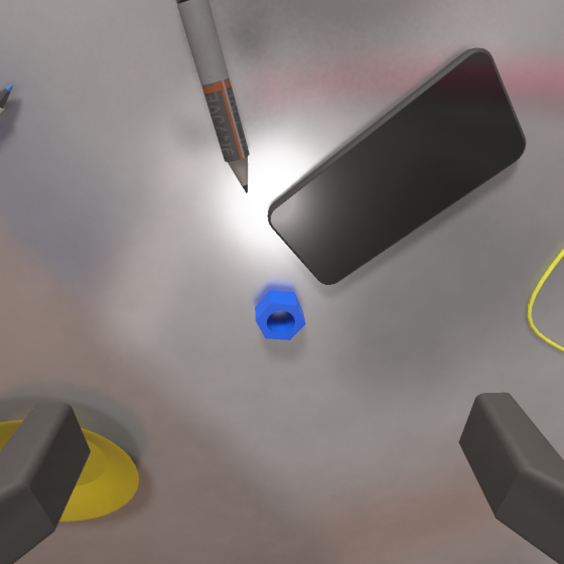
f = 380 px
measured depth of the surface at 260,61 = 20.4 cm
the surface at 436,145 vs the surface at 44,294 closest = The surface at 436,145
the nut seen at 283,324 depth value = 28.9 cm
camera depth of the marker seen at 216,85 = 19.5 cm
farther of the surface at 470,389 and the phone seen at 402,169 = The surface at 470,389
Distance (the phone seen at 402,169, the marker seen at 216,85) = 11.8 cm
viewer distance to the surface at 307,121 = 22.2 cm
